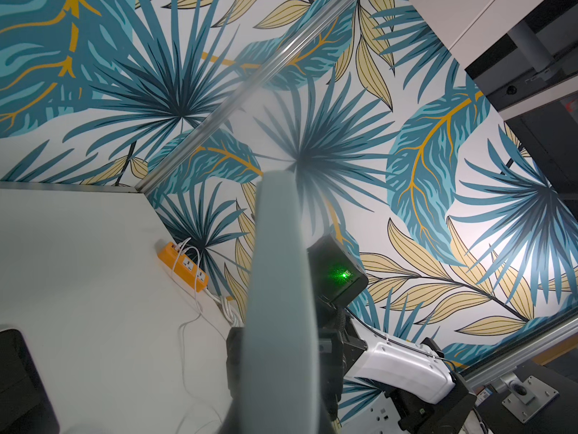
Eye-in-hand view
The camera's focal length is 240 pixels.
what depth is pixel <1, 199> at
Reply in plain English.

Estimated at 39.2 cm.

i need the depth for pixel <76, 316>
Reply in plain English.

About 38.8 cm from the camera.

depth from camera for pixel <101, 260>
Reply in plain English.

The depth is 49.1 cm.

